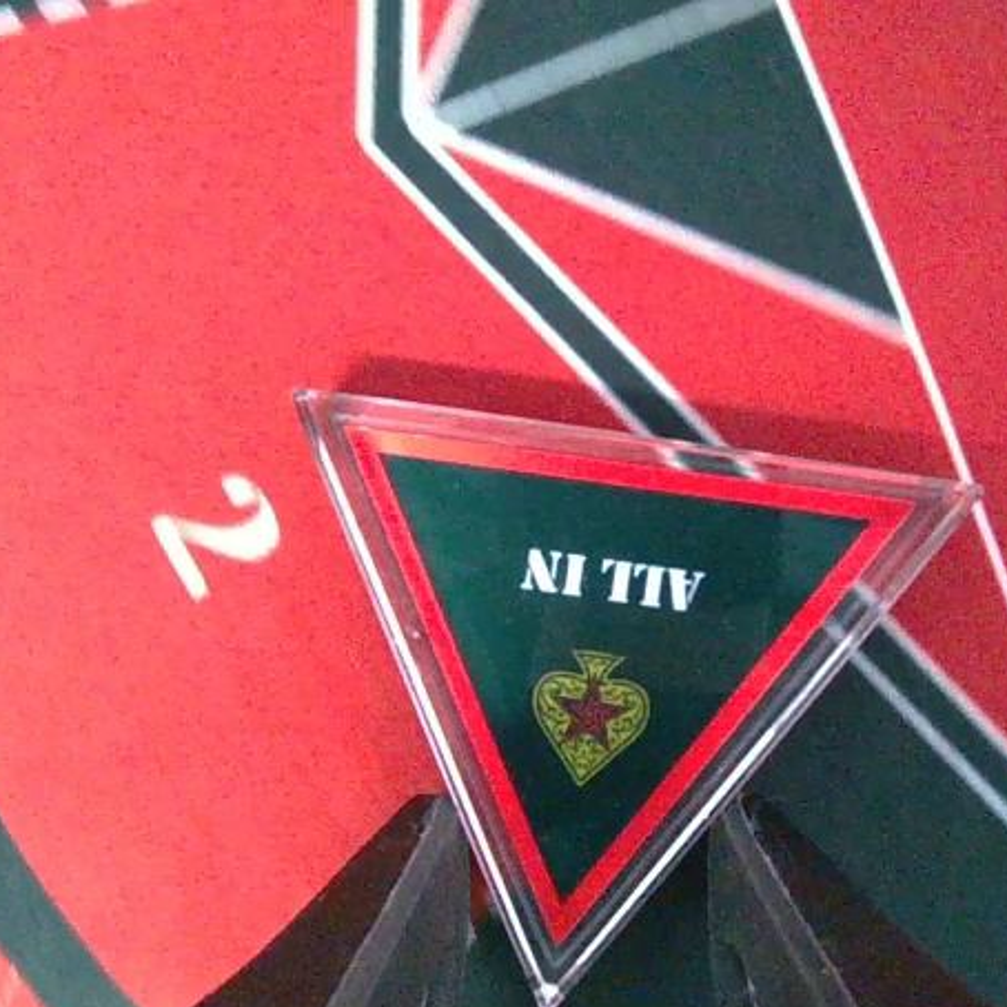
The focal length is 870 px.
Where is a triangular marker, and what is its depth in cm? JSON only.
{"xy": [604, 604], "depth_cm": 9.1}
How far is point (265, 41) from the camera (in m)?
0.097
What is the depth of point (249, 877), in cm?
10.0
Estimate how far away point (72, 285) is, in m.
0.099
